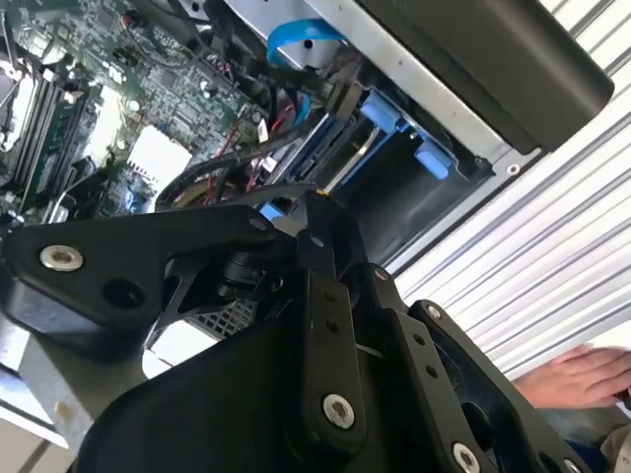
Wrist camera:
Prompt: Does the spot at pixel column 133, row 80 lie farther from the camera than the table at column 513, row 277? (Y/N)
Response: N

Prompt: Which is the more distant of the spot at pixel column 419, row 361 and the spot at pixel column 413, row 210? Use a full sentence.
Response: In terms of distance to the camera, between the spot at pixel column 419, row 361 and the spot at pixel column 413, row 210 the larger belongs to the spot at pixel column 413, row 210.

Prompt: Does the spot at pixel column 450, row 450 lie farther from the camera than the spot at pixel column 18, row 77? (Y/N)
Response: N

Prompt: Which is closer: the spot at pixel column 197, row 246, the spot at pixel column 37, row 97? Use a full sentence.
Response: Between the spot at pixel column 197, row 246 and the spot at pixel column 37, row 97, the lens is nearest to the spot at pixel column 197, row 246.

